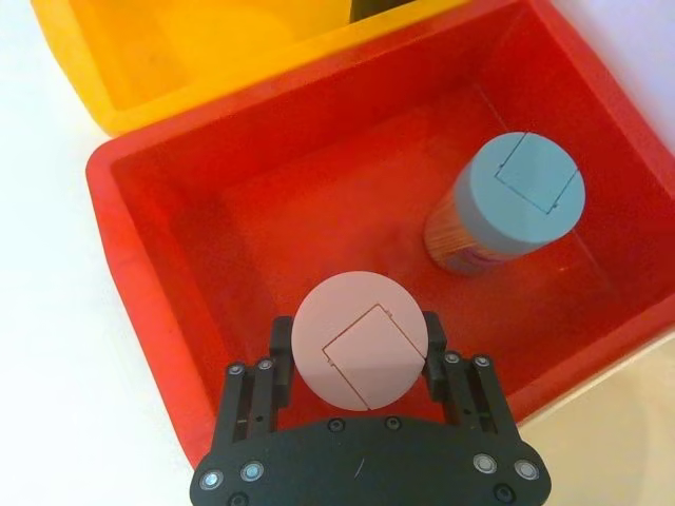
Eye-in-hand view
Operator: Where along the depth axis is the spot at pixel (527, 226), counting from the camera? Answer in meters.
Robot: Estimated at 0.162 metres.
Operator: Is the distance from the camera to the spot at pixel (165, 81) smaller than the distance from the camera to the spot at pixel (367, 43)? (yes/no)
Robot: no
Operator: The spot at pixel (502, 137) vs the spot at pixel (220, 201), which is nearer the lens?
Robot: The spot at pixel (502, 137).
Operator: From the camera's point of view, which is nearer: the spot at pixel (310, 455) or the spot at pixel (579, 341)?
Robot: The spot at pixel (310, 455) is closest.
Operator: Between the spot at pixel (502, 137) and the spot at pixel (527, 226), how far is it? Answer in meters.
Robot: About 0.038 metres.
